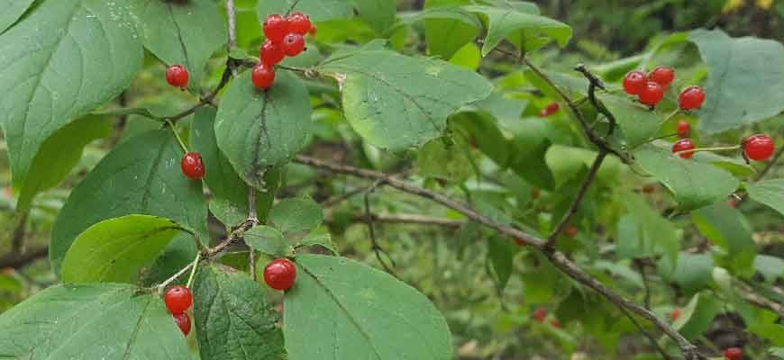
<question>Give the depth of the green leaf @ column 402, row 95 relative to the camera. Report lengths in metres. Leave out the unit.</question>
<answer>0.250</answer>
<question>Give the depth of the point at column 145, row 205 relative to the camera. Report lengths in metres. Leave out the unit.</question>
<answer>0.261</answer>
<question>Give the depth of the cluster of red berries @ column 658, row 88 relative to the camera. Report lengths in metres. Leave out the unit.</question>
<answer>0.279</answer>
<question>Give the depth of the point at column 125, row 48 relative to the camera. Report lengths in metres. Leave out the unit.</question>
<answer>0.254</answer>
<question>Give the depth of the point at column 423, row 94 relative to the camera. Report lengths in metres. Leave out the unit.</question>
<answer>0.249</answer>
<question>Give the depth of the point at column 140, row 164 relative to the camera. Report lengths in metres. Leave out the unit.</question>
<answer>0.266</answer>
